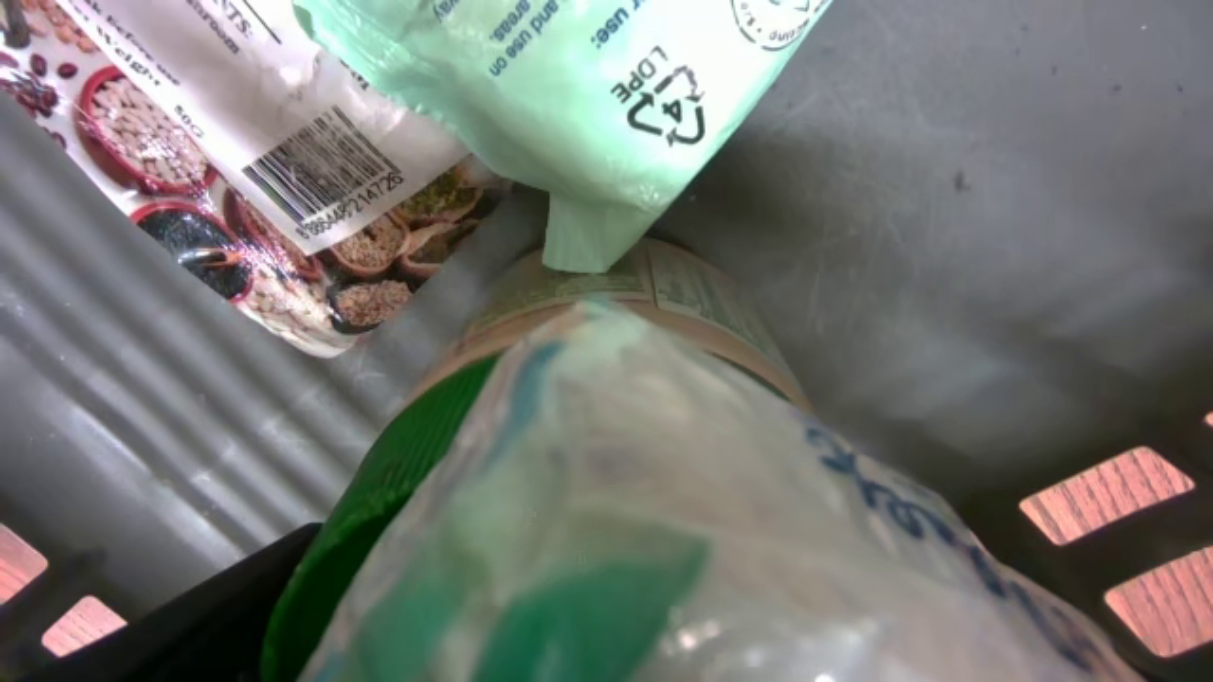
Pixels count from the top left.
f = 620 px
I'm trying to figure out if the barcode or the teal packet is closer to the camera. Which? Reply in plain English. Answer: the teal packet
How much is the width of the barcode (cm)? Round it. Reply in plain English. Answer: Somewhere near 1 cm.
